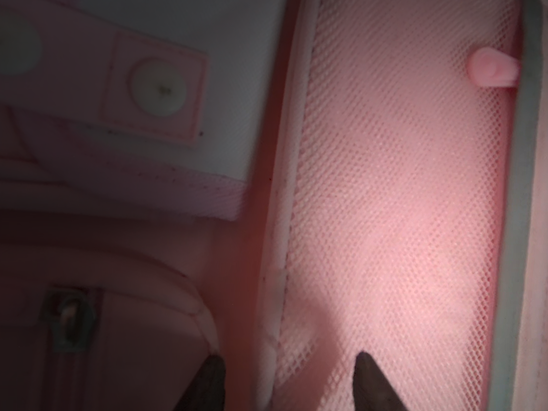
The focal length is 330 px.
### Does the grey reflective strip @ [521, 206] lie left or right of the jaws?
The grey reflective strip @ [521, 206]? right.

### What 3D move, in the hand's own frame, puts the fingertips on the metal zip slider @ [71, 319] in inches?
2 in to the left, 1 in up and 0 in back, relative to the hand.

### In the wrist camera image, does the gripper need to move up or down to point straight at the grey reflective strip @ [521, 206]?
Looks like up.

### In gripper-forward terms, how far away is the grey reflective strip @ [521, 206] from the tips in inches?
Around 2 in to go.

